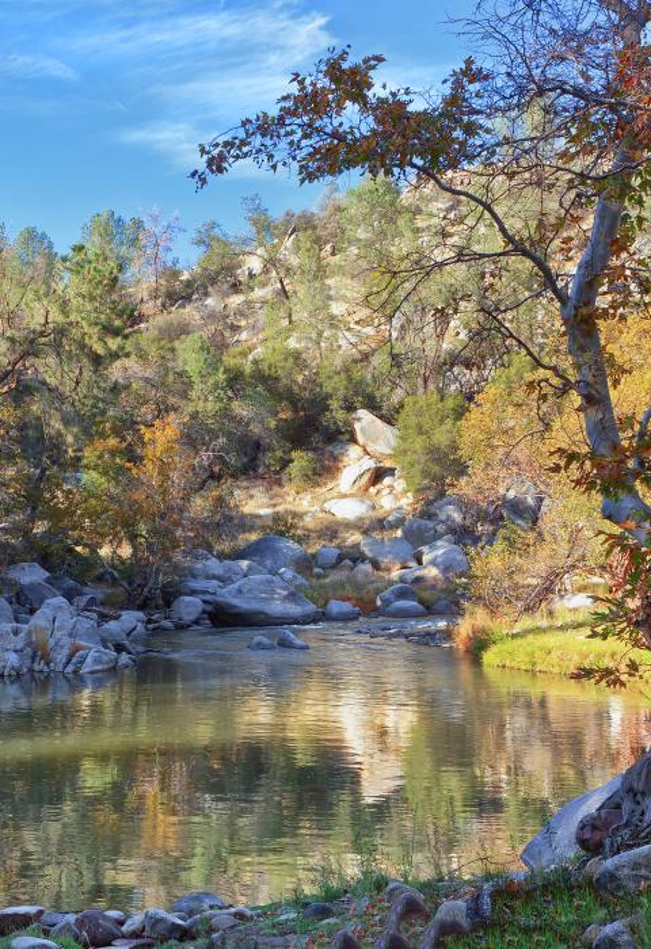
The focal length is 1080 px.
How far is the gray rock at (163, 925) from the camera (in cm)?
782.8
